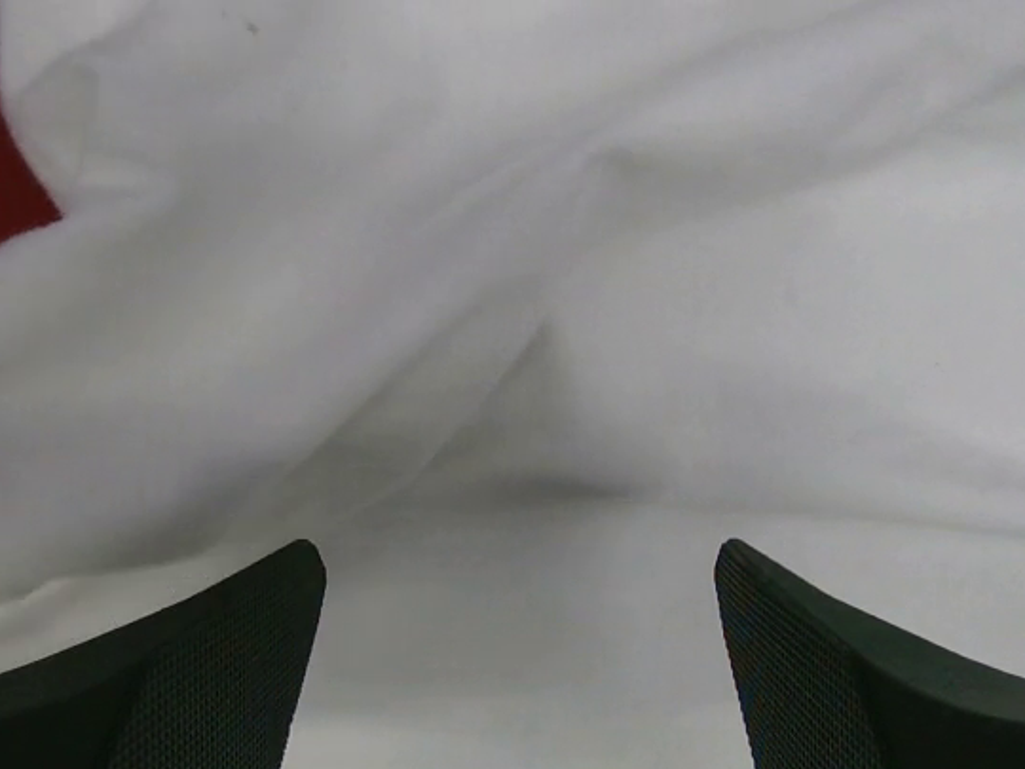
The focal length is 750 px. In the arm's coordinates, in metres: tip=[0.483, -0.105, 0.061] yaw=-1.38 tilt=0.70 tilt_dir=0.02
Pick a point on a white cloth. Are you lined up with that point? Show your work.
White cloth: at (526, 302)
Spot straight below the gripper: (499, 512)
Gap right in the image ≈ 0.008 m
Gap up in the image ≈ 0.051 m
Image right, in the arm's axes = (cos(yaw), sin(yaw)) = (cos(-1.38), sin(-1.38)) = (0.190, -0.982)
Image up, in the arm's axes = (-sin(yaw), cos(yaw)) = (0.982, 0.190)
Move = gap right × image right + gap up × image up = 0.008 × (0.190, -0.982) + 0.051 × (0.982, 0.190) = (0.052, 0.002) m
New position = tip + move = (0.483, -0.105) + (0.052, 0.002) = (0.535, -0.103) m
Length of the move = √(0.052² + 0.002²) = 0.052 m
Lined up (within 0.02 m)? 0.052 ≥ 0.02, so no
